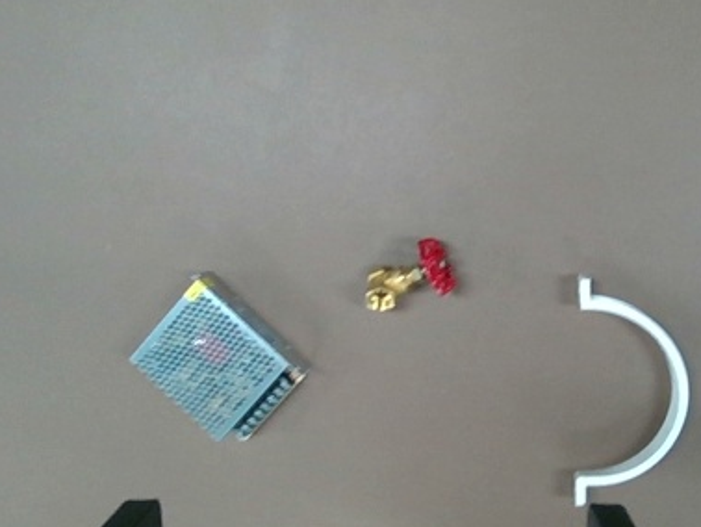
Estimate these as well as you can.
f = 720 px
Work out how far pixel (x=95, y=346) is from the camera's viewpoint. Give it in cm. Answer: 70.9 cm
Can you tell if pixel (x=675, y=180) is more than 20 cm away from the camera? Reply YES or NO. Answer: YES
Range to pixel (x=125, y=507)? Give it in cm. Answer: 15.3 cm
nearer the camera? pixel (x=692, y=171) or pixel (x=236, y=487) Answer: pixel (x=692, y=171)
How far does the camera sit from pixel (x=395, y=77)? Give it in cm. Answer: 62.5 cm
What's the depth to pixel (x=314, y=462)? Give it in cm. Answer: 67.6 cm
